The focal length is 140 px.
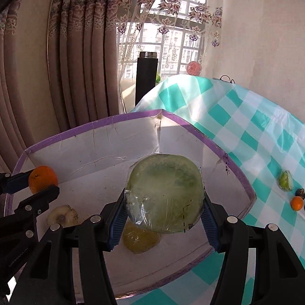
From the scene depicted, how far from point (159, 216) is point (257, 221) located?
0.27m

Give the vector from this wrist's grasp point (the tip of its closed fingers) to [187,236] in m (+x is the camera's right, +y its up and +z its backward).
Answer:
(0.046, -0.103, -0.083)

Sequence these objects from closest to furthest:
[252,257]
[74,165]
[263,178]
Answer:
[252,257] → [74,165] → [263,178]

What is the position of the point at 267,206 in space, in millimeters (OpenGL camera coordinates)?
(267, -126, -241)

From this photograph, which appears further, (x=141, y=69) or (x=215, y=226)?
(x=141, y=69)

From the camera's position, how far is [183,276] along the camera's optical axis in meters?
0.16

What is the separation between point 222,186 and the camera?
0.669 ft

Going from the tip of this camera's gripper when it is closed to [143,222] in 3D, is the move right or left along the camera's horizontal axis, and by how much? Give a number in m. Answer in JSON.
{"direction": "left", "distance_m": 0.018}

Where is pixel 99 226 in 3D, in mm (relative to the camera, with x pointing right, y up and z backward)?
(-31, -42, -71)

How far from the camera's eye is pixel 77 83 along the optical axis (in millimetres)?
592

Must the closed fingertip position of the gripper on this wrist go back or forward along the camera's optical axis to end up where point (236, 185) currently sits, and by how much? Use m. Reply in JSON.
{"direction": "forward", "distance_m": 0.048}

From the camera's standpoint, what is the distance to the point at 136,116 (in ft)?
0.92

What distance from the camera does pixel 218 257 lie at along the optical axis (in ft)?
0.58

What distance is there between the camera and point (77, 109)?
0.69 meters

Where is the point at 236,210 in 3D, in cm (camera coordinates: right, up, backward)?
(12.2, -8.5, -17.4)

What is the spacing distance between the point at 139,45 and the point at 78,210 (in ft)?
3.88

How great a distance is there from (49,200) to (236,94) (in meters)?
0.55

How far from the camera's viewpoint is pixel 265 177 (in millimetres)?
304

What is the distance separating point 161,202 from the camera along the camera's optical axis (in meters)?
0.09

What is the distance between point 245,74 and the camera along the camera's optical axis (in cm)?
64.3

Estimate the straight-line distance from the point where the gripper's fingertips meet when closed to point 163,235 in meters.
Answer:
0.13

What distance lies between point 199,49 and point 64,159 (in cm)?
128.5

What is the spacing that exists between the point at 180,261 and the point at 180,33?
4.068ft

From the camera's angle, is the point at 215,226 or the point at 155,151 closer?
the point at 215,226

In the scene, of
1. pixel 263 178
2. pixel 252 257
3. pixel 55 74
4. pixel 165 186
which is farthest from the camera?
pixel 55 74

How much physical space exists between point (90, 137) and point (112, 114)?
0.57 metres
